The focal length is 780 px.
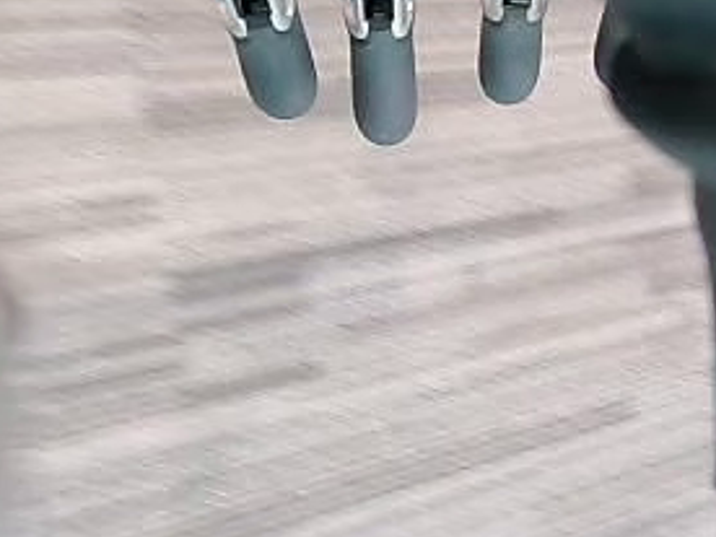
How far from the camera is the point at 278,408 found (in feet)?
1.897

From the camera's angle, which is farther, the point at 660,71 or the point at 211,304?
the point at 211,304

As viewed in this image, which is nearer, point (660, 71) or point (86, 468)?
point (660, 71)

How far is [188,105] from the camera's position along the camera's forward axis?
0.544 meters

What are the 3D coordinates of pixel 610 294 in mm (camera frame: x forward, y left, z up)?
(696, -231, -23)

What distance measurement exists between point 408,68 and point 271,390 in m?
0.438

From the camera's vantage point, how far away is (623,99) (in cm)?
6.0

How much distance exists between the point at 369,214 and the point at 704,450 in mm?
415

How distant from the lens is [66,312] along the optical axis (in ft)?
1.700

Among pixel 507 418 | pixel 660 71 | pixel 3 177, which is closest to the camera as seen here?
pixel 660 71

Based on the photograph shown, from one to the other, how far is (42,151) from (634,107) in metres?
0.507

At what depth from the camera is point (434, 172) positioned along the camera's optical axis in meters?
0.625

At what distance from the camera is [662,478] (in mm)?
722

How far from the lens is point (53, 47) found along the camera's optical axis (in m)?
0.512

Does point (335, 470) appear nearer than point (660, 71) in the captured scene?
No

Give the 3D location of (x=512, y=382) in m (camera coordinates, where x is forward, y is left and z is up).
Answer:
(0.658, -0.133, -0.096)

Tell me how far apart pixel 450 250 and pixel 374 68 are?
0.478 m

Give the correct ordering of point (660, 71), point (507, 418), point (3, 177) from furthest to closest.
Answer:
point (507, 418) → point (3, 177) → point (660, 71)

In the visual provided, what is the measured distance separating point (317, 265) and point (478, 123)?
184mm

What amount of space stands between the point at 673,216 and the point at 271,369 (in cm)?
40.8

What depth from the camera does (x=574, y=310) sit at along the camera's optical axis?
681mm

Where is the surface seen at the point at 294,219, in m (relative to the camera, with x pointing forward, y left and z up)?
(0.577, 0.045, 0.037)

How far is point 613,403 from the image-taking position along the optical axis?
2.290ft
